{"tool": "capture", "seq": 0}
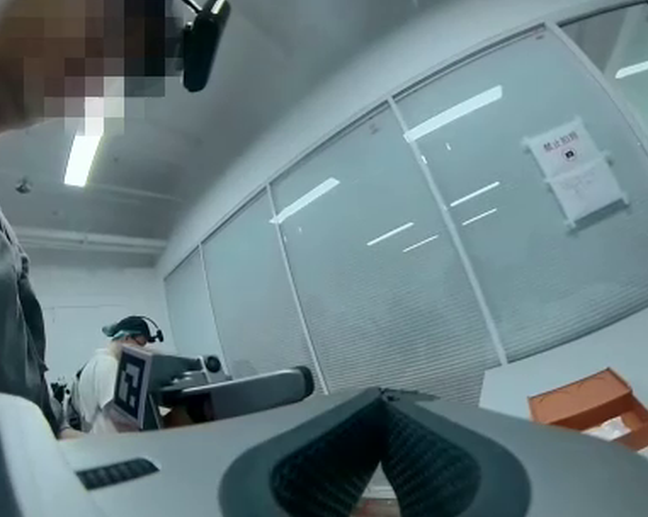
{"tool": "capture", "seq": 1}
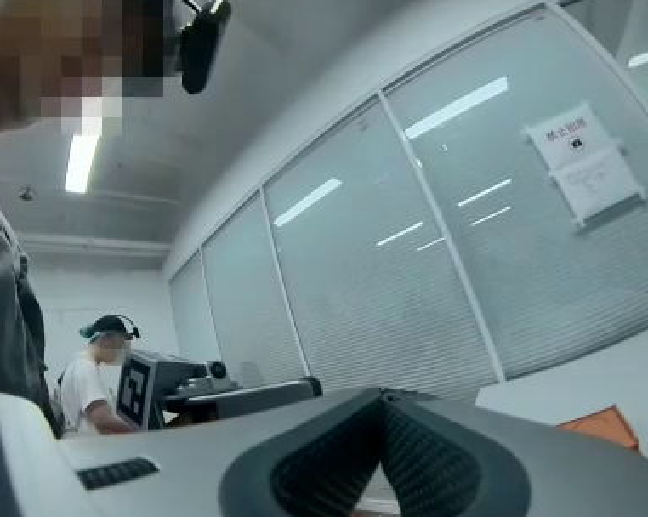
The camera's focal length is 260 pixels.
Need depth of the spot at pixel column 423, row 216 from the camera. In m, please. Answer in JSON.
{"result_m": 1.13}
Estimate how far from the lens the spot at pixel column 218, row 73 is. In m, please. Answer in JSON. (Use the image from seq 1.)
{"result_m": 2.05}
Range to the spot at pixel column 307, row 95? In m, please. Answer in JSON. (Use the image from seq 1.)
{"result_m": 1.70}
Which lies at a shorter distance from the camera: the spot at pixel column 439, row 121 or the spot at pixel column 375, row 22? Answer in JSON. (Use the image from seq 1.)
{"result": "spot at pixel column 439, row 121"}
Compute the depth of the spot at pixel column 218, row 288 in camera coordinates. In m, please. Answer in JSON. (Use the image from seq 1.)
{"result_m": 2.31}
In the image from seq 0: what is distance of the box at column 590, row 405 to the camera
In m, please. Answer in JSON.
{"result_m": 0.32}
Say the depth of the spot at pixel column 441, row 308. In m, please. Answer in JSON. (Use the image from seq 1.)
{"result_m": 1.05}
